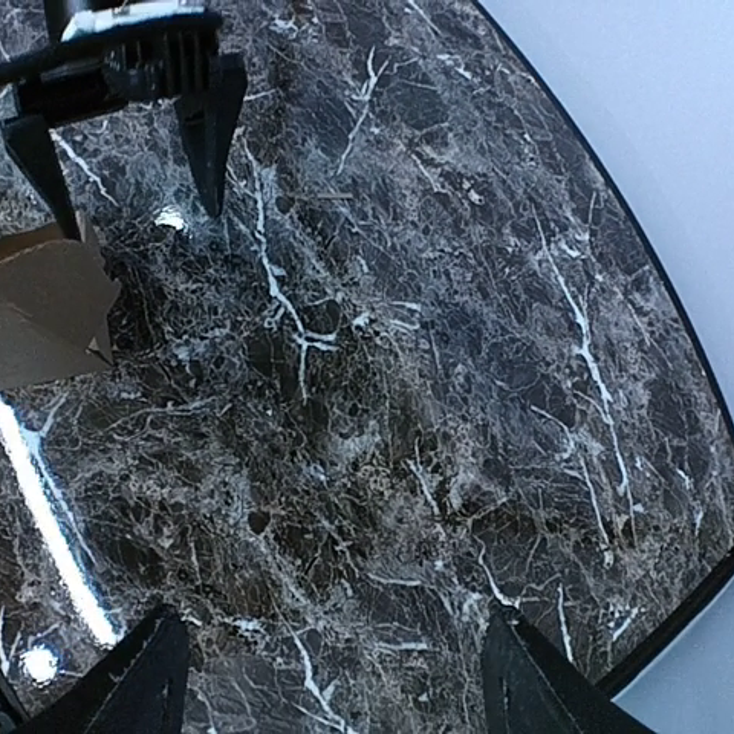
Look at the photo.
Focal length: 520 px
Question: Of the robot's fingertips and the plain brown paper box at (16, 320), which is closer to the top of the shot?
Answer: The plain brown paper box at (16, 320)

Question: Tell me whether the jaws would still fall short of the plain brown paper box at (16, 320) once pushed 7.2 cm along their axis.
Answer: Yep

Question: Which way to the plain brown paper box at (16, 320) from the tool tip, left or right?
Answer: left

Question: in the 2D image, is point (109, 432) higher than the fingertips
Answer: Yep

